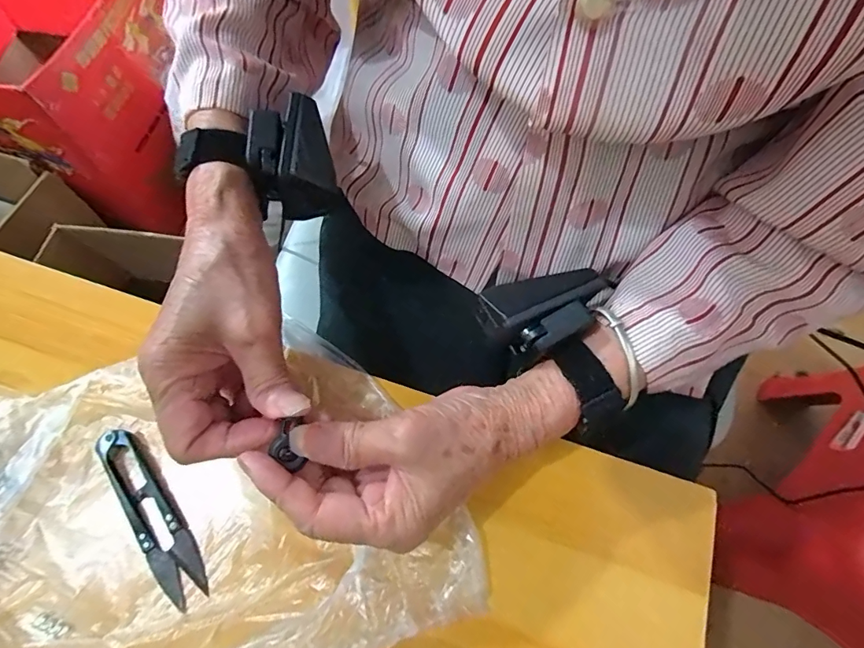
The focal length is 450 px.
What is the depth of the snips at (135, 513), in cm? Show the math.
Edges: (103, 434), (186, 609)
Real size ≈ 10.5 cm
Size in pixels = √((186 - 103)² + (609 - 434)²) = 194 px
Distance = focal length × real size / size in pixels = 450 × 10.5 / 194 = 24.4 cm
